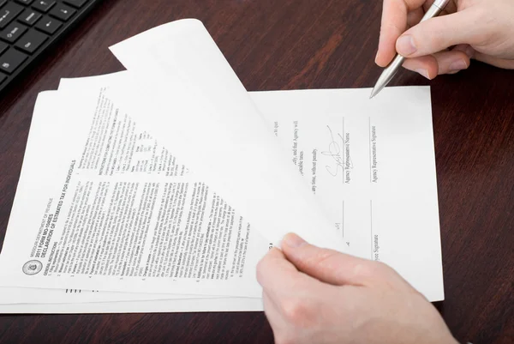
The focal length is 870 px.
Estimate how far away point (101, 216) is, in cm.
76.9
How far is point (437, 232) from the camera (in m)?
0.73
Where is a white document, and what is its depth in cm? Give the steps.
Location: (217, 129)
Opposite edges: (136, 37), (333, 248)
Apparent size = sqrt((333 - 136)^2 + (248 - 37)^2) = 289 px
True size ≈ 24.5 cm
Distance from the camera = focal length * true size / apparent size = 870 * 24.5 / 289 = 73.8 cm
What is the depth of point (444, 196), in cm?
74.7
